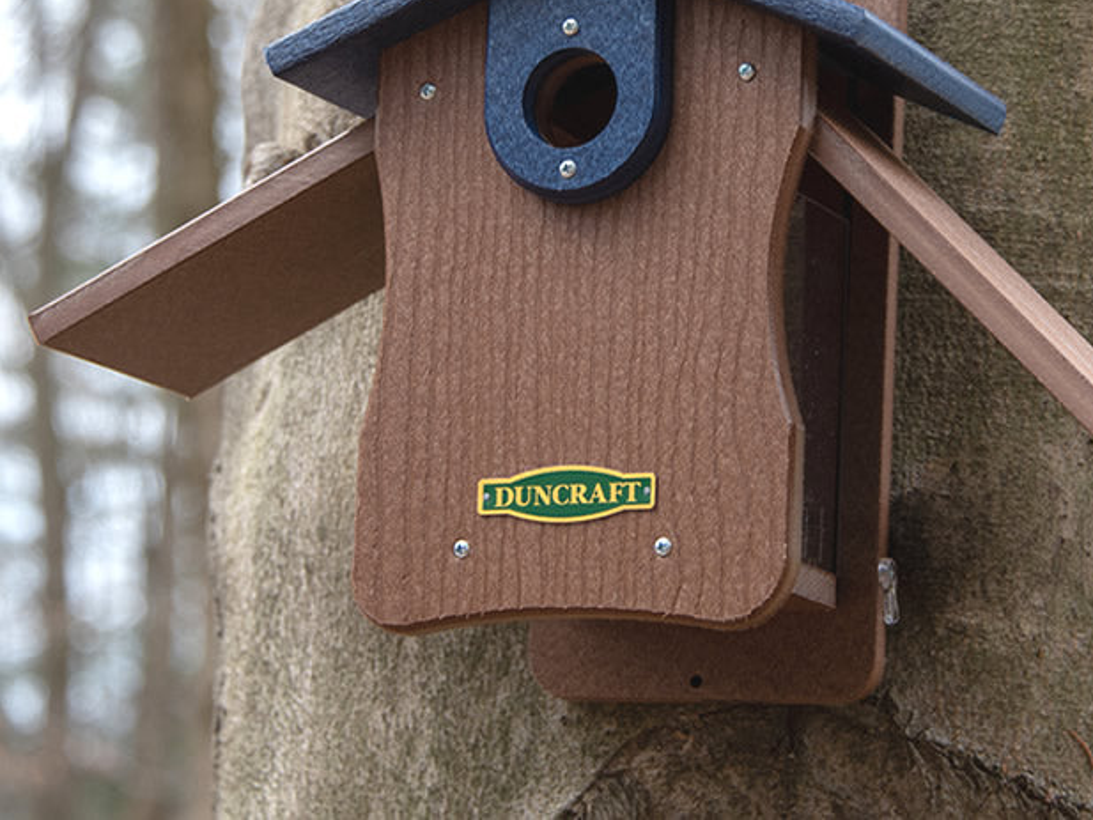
<question>i need the depth for the yellow and green logo label at <565, 495>
(in mm) Digits only.</question>
<answer>1035</answer>
<question>how far is it the yellow and green logo label at <565, 495> to the birdhouse at <617, 293>
(in mm) Digits only.</question>
<answer>82</answer>
<question>What is the distance between the camera and point <550, 548>? (in mm) Digits only.</question>
<answer>1028</answer>
